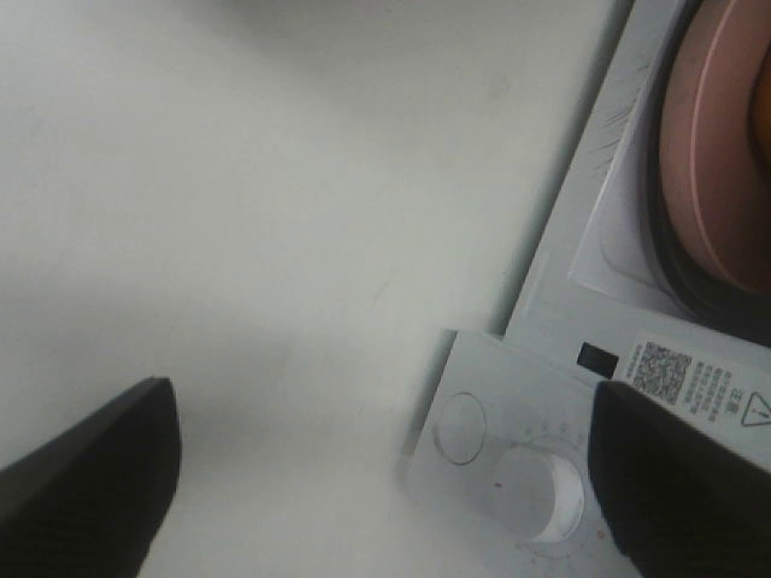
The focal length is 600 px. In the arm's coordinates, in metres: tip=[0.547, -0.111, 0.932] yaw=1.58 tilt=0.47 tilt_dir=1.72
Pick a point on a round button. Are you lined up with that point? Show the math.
Round button: at (461, 426)
Going straight down, the gripper lands at: (203, 229)
Error right in the picture ≈ 0.118 m
Error up in the picture ≈ -0.111 m
Picture right, in the arm's axes = (cos(yaw), sin(yaw)) = (cos(1.58), sin(1.58)) = (-0.009, 1.000)
Picture up, in the arm's axes = (-sin(yaw), cos(yaw)) = (-1.000, -0.009)
Move = error right · picture right + error up · picture up = 0.118 · (-0.009, 1.000) + (-0.111) · (-1.000, -0.009) = (0.110, 0.119) m
Target = tip + move = (0.547, -0.111) + (0.110, 0.119) = (0.657, 0.008) m
Distance to move = √(0.110² + 0.119²) = 0.162 m
Lined up (within 0.02 m)? 0.162 ≥ 0.02, so no
